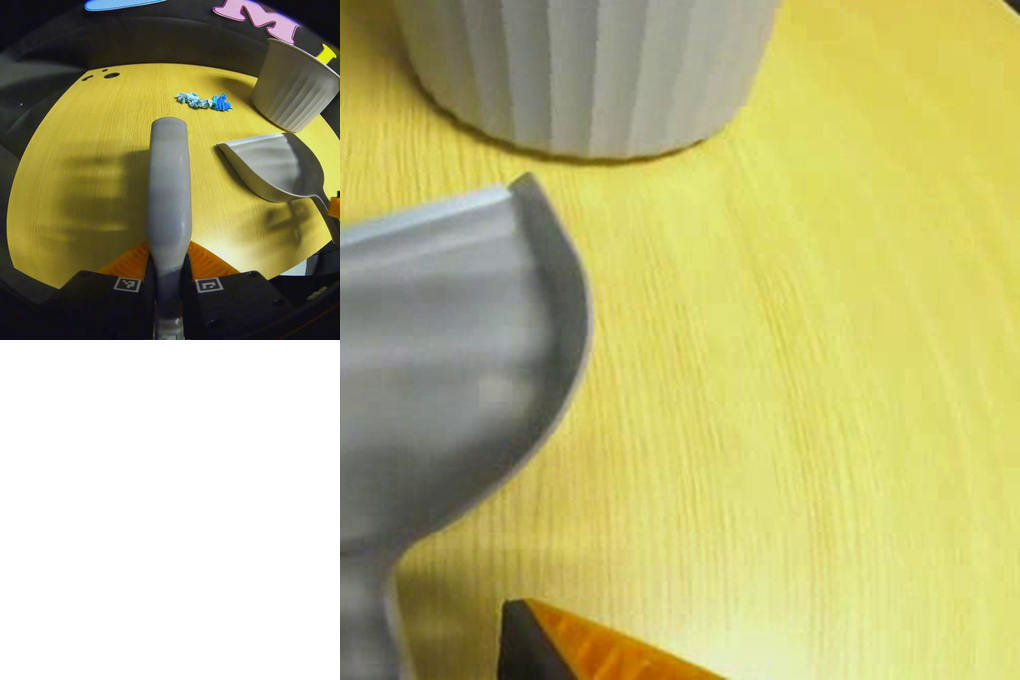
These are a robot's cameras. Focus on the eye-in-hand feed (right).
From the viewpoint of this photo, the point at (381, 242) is 0.23 m away.
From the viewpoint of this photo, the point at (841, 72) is 0.35 m away.
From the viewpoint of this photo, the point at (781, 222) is 0.29 m away.
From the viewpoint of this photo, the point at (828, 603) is 0.22 m away.
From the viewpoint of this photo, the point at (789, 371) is 0.25 m away.
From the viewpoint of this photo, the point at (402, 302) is 0.22 m away.
